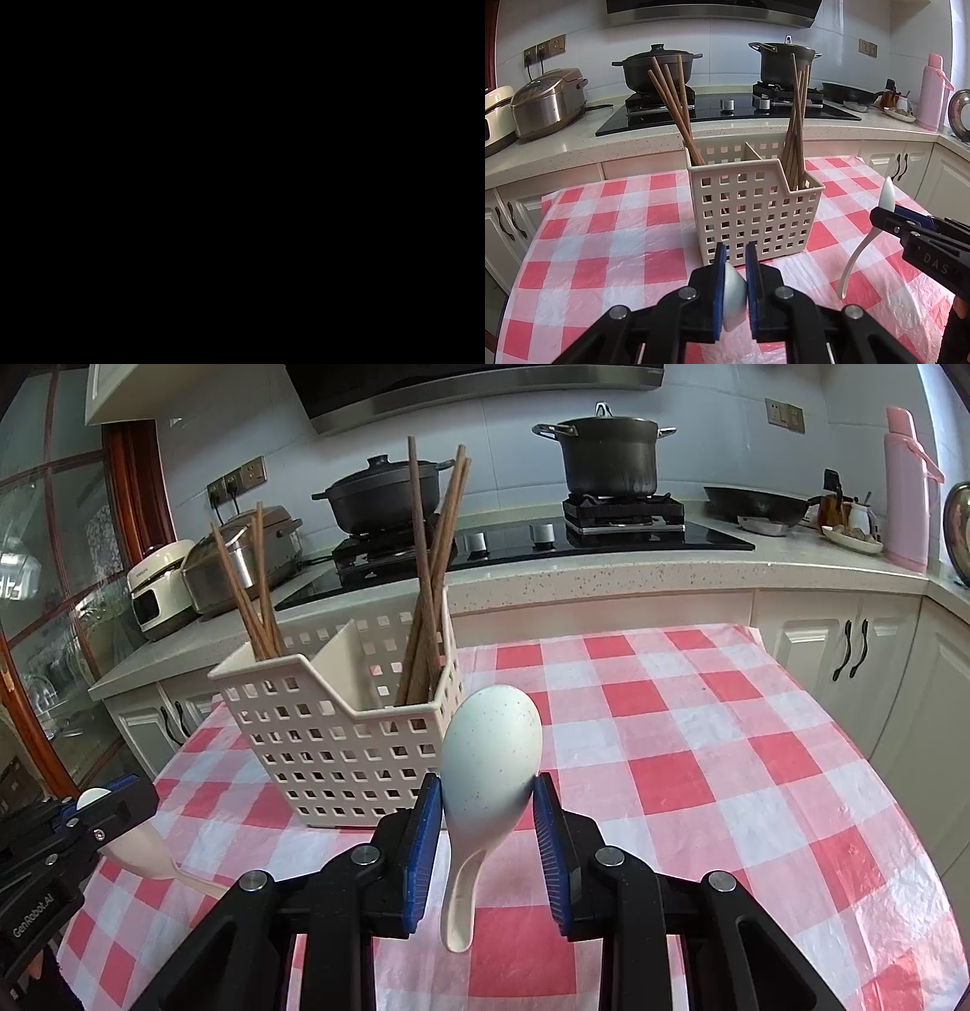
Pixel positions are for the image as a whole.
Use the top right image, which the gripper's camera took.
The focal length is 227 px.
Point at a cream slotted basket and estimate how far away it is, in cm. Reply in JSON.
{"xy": [755, 210], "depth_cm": 23.4}
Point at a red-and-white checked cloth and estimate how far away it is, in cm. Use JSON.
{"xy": [609, 247], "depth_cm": 30.0}
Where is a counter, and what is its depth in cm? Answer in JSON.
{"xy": [554, 144], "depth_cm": 45.0}
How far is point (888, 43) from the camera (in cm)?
101.6
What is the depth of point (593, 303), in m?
0.21
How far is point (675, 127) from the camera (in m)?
0.48
